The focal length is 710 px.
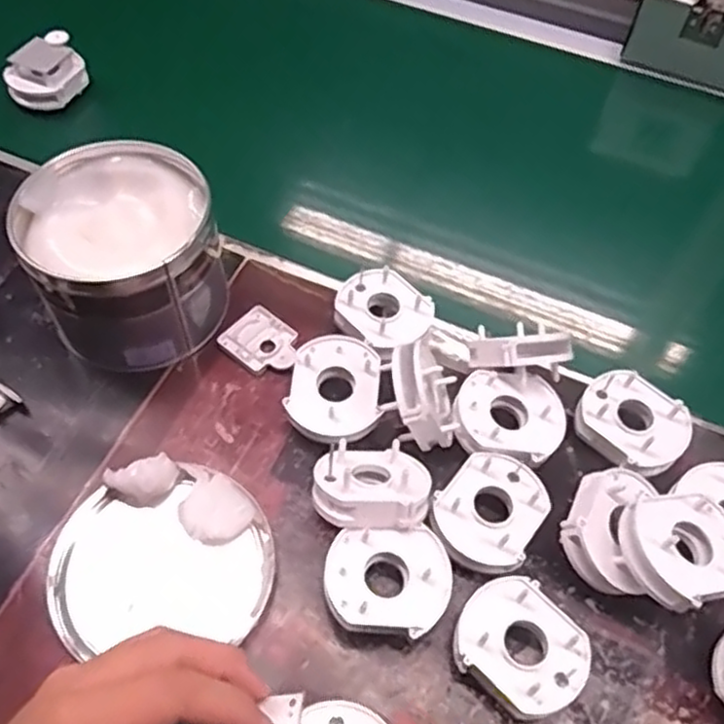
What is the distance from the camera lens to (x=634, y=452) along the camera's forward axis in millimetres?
463

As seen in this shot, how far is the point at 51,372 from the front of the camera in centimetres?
51.1

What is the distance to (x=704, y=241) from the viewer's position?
0.933 m

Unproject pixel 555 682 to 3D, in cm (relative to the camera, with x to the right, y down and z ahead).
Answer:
(10.3, 17.1, 38.6)

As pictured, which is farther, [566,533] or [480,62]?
[480,62]

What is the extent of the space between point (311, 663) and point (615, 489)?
0.203m

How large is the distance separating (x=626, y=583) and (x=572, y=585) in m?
0.038

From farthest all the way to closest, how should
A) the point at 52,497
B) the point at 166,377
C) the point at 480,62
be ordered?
the point at 480,62 > the point at 166,377 > the point at 52,497

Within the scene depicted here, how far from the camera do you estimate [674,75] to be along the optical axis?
743mm

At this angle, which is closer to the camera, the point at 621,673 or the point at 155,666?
the point at 155,666

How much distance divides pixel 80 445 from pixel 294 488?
0.148 m

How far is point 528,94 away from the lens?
90.0 centimetres

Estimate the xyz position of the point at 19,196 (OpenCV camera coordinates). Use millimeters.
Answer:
(-229, -111, 473)

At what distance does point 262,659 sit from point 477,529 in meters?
0.146

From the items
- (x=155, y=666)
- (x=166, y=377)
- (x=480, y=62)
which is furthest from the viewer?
(x=480, y=62)

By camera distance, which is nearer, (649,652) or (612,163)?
(649,652)

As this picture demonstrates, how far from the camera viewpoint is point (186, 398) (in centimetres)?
50.0

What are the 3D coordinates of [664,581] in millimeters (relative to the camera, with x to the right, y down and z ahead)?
(164, 119, 393)

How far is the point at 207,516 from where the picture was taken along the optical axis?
1.448 feet

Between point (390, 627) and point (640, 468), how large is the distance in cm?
19.2

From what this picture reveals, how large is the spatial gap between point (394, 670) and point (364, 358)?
0.636ft

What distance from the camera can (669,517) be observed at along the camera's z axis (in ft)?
1.350

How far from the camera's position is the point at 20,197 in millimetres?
473
